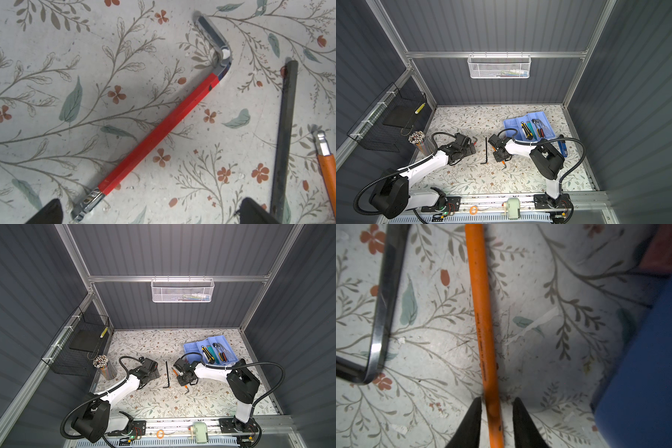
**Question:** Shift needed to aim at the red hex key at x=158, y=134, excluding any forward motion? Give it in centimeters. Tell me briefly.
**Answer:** Move the gripper 0.7 centimetres right and 0.4 centimetres up.

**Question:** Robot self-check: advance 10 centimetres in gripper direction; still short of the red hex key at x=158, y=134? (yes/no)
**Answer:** no

